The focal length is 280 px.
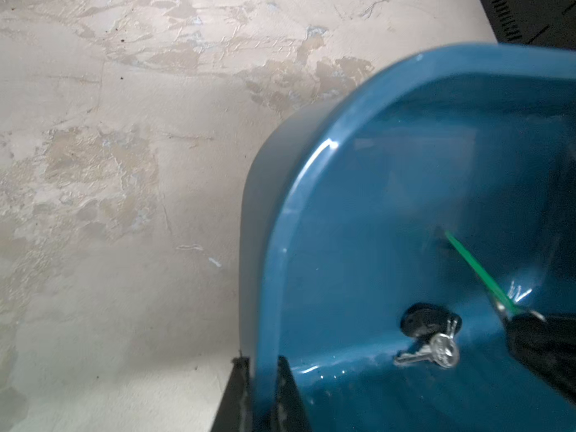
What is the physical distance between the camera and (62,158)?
0.176 metres

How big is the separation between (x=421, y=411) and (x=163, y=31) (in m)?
0.319

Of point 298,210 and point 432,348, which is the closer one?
point 298,210

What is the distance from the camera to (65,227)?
16.4 centimetres

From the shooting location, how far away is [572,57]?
8.2 centimetres

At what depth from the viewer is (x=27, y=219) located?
0.160 metres

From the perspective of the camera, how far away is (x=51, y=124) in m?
0.180

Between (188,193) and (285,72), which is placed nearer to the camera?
(188,193)

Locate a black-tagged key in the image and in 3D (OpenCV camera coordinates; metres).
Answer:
(430, 323), at (0.093, 0.066, 0.195)

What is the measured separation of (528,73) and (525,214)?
158mm

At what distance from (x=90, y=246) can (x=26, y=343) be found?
0.057 meters

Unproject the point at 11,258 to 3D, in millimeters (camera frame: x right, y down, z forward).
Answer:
(-165, 23, 152)

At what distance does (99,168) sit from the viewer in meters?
0.179

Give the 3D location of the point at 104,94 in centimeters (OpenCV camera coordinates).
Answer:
(-13.8, -8.5, 19.6)

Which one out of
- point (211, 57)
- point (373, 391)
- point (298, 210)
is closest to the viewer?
point (298, 210)

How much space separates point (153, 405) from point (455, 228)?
0.200 m

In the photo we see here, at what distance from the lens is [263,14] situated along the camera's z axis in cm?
25.5

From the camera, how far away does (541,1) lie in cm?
28.8
